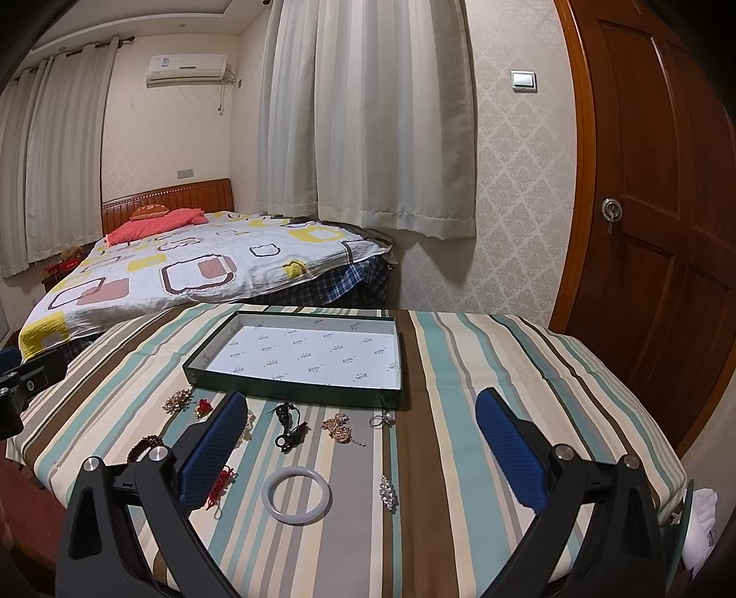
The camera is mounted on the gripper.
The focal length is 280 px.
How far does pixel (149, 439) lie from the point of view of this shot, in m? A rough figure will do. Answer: 0.27
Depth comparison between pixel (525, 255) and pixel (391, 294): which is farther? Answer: pixel (391, 294)
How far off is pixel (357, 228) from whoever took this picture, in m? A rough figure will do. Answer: 1.33
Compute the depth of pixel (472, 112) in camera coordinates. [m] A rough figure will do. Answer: 0.73
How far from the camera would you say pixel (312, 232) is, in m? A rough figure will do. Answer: 1.24
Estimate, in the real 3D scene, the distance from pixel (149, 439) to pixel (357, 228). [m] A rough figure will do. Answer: 1.24
